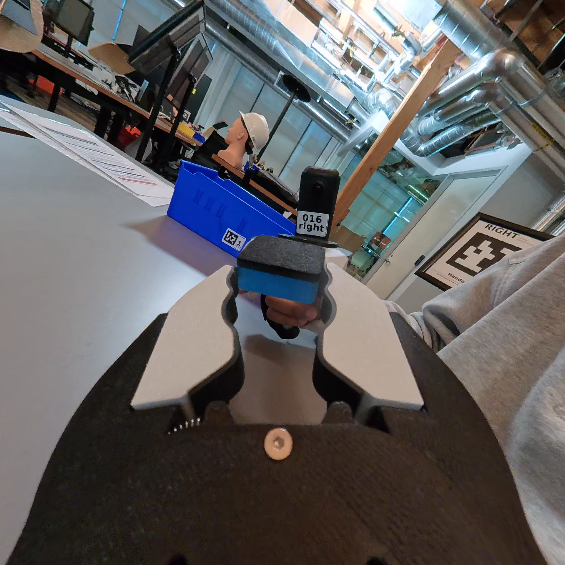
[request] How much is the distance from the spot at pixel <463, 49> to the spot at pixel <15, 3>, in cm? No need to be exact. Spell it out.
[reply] three hundred nine centimetres
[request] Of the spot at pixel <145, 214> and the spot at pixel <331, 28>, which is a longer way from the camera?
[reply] the spot at pixel <331, 28>
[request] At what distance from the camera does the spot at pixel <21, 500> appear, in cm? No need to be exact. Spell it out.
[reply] ten centimetres
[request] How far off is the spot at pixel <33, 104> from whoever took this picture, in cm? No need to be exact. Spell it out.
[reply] two hundred ninety-nine centimetres
